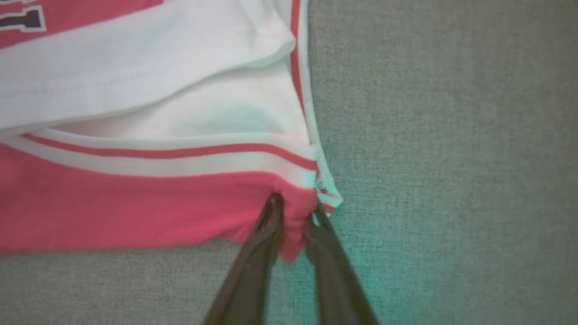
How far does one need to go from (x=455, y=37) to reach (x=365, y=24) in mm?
47

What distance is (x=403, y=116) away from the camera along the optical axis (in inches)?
4.16

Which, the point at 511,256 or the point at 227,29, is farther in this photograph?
the point at 511,256

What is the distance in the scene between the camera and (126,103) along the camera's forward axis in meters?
0.088

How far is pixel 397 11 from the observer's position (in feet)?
0.348

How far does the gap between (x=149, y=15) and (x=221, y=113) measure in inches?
2.04

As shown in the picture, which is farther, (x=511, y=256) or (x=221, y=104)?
(x=511, y=256)

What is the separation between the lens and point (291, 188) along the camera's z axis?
0.284 feet

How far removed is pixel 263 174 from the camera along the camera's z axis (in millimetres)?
90

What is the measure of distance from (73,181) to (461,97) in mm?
183

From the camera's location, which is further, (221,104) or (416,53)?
(416,53)

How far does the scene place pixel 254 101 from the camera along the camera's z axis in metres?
0.088

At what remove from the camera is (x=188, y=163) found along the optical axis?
91mm

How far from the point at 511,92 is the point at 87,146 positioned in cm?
20.3

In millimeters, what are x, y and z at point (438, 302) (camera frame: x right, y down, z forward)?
(75, 62, 109)

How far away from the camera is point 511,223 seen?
110mm

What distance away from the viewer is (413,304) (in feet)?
0.357

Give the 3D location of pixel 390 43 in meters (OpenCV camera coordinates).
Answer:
(0.049, -0.066, 0.106)

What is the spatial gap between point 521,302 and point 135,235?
0.198 metres

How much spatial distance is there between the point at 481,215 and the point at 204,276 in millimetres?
139

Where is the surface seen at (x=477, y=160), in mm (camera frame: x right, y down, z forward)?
(93, -10, 108)
